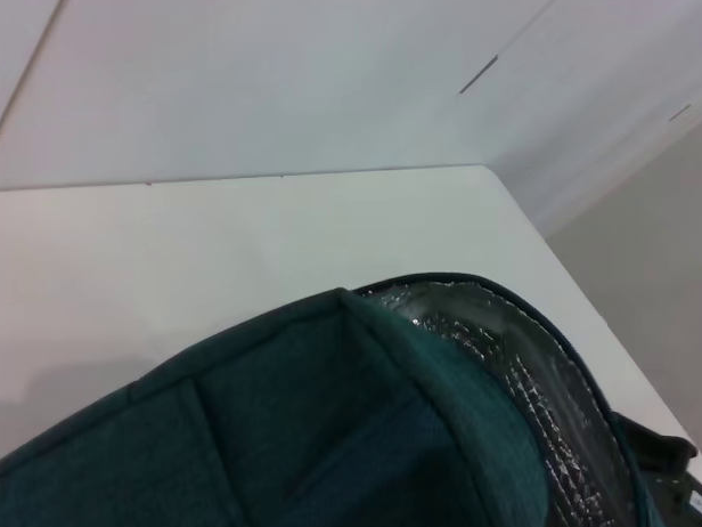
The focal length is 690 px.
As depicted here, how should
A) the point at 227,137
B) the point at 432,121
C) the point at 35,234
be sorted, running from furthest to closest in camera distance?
the point at 432,121
the point at 227,137
the point at 35,234

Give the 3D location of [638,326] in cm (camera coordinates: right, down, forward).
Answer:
(70.7, 15.6, 172.6)

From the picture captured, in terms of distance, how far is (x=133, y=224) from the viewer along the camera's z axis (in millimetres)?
428

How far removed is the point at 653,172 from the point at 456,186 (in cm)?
105.6

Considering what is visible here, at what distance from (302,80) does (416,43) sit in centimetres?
9.5

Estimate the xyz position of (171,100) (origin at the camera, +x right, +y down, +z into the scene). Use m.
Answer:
(-0.101, -0.092, 0.392)

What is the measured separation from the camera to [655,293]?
168.7 centimetres

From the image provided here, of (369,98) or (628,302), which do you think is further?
(628,302)

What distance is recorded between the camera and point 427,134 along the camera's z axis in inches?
25.85

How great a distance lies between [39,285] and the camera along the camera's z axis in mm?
362

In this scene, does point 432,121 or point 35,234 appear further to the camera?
point 432,121

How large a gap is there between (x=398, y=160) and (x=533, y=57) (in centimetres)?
15.2

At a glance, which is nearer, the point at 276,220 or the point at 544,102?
the point at 276,220

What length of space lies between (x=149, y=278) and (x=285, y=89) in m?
0.148

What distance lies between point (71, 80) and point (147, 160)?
0.327 ft

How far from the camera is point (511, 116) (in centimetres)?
74.1

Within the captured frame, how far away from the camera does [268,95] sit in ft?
1.451

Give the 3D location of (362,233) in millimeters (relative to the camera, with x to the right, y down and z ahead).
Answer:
(10, -26, 590)

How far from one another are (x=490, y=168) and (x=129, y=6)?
0.626m

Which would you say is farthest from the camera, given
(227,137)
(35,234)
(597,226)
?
(597,226)

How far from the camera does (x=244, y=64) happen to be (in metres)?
0.400

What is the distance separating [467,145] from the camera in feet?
2.464

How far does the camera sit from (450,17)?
0.485m
